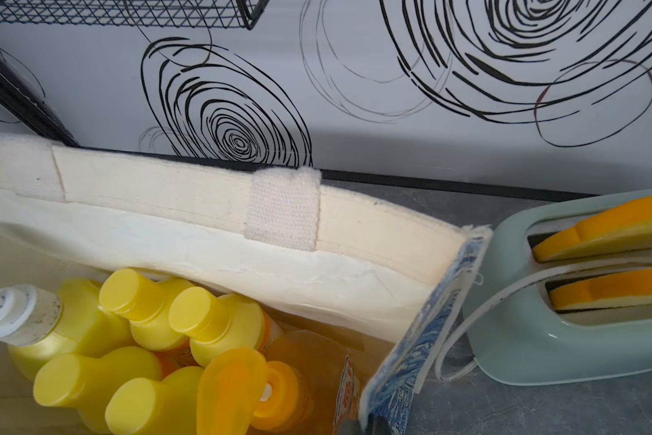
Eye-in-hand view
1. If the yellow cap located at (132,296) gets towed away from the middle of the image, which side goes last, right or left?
right
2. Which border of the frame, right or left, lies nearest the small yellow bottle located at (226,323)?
left
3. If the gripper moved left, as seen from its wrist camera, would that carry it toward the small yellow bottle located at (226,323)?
yes
